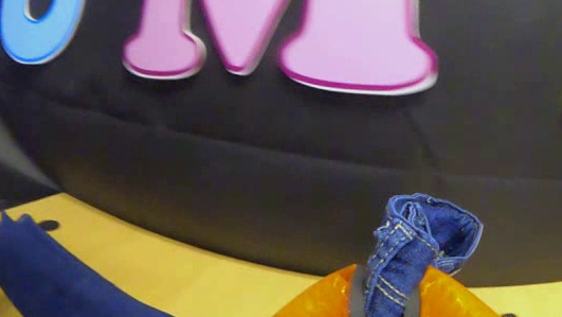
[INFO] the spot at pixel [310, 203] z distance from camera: 33.0 cm
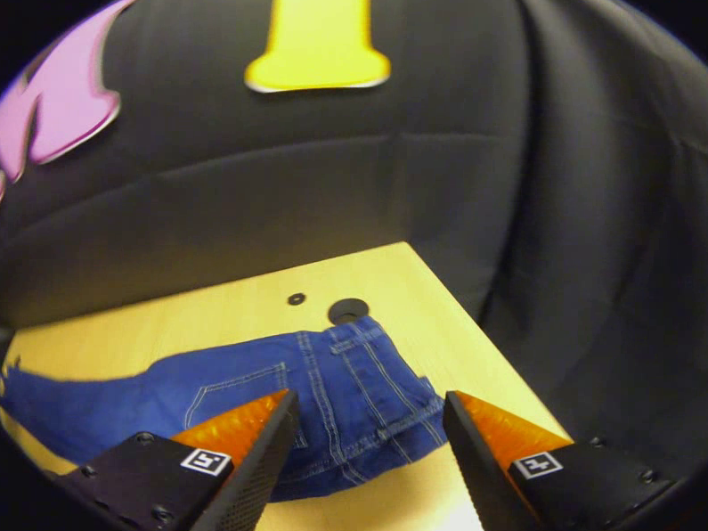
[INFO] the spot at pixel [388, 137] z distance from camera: 32.9 cm
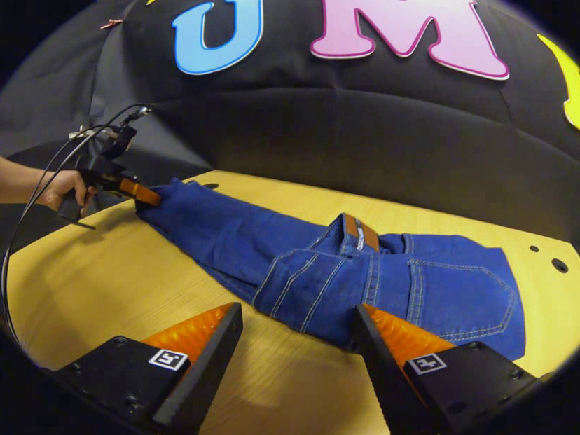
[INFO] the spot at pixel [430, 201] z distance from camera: 38.8 cm
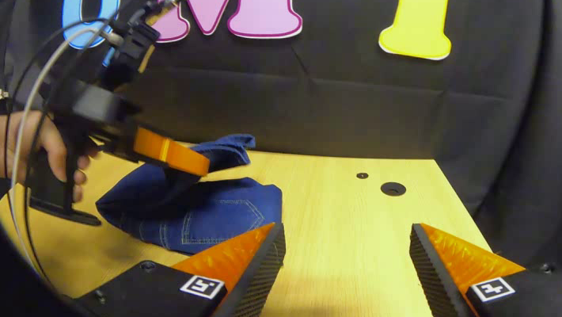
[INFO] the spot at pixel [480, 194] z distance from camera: 61.3 cm
